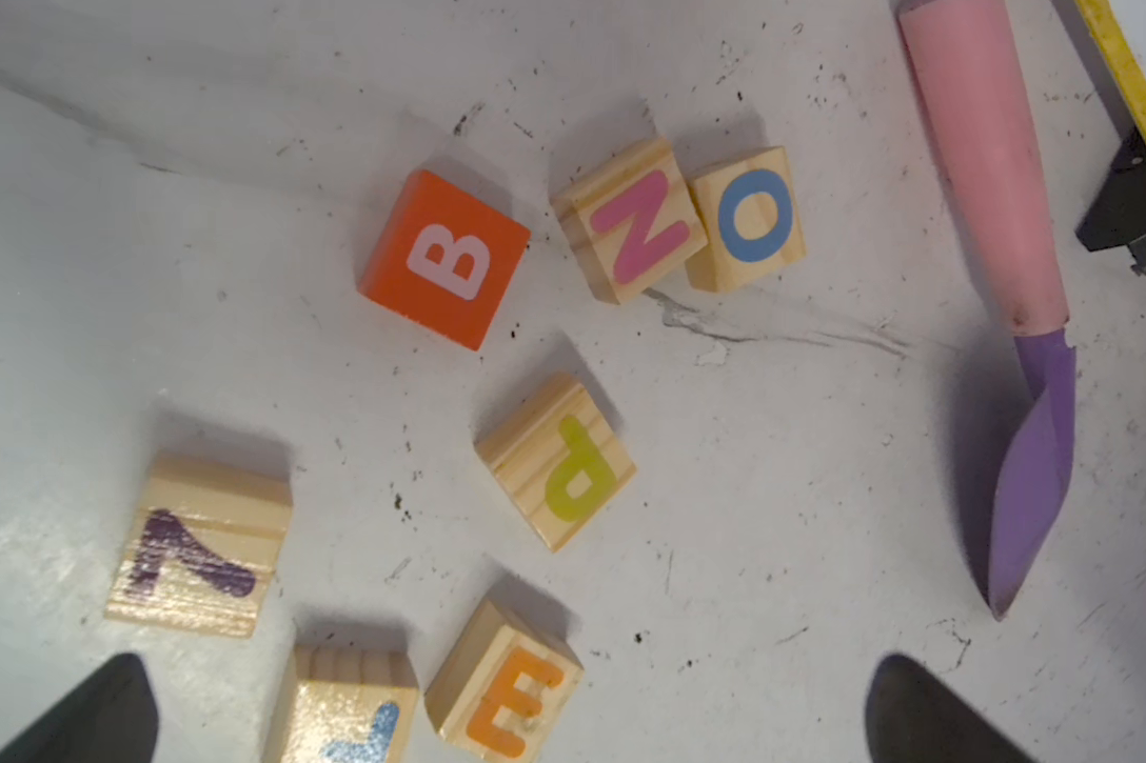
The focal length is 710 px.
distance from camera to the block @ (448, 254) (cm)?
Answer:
15.9 centimeters
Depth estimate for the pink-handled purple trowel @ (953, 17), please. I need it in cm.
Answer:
20.0 centimeters
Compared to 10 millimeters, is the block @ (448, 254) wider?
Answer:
yep
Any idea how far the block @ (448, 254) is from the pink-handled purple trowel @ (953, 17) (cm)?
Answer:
15.8 centimeters
